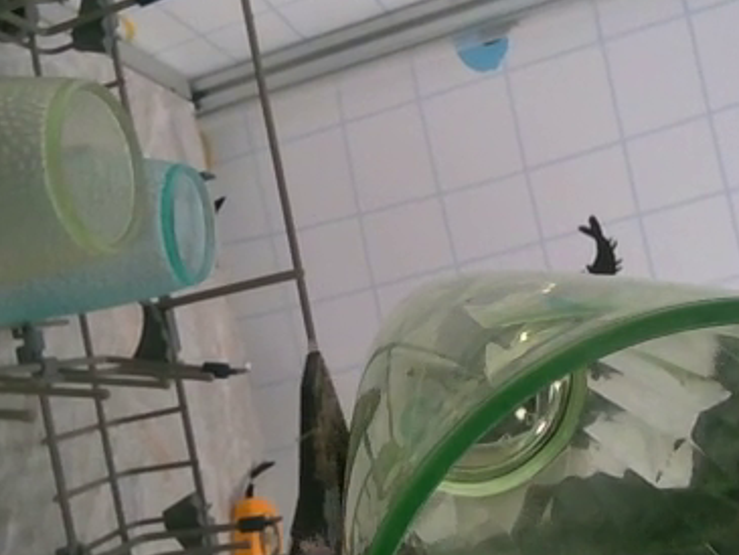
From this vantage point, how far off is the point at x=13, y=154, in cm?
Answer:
~23.1 cm
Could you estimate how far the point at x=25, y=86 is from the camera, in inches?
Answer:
~9.5 in
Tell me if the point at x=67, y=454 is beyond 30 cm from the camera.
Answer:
yes
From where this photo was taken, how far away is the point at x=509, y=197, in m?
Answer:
~0.742 m
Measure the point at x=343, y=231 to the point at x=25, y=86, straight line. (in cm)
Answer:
~54.4 cm
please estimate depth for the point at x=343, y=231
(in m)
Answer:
~0.780 m
